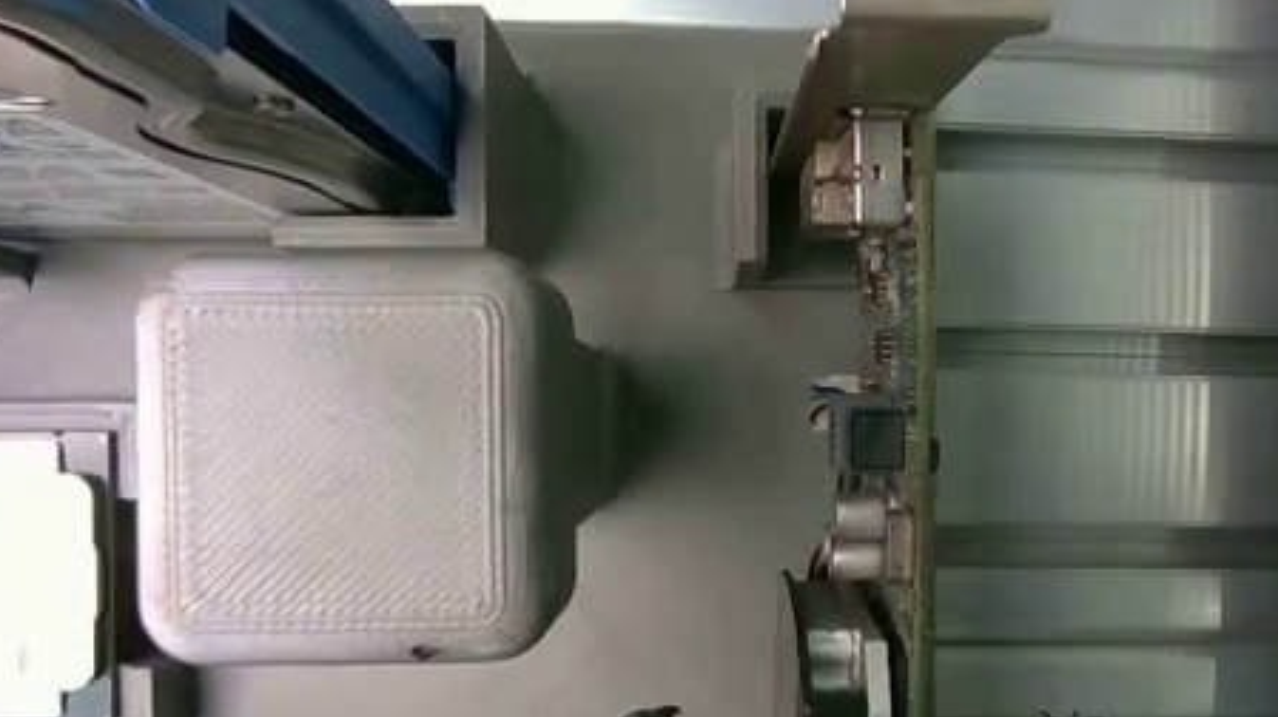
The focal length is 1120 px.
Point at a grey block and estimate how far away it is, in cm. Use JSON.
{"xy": [345, 450], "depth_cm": 7.6}
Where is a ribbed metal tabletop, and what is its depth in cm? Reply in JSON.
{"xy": [1114, 408], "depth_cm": 22.7}
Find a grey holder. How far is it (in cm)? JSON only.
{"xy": [658, 294], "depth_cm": 21.9}
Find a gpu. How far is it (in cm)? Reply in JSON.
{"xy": [872, 579], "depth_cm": 15.0}
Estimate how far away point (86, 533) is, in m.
0.197
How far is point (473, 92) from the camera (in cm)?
17.5
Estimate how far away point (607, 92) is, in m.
0.218
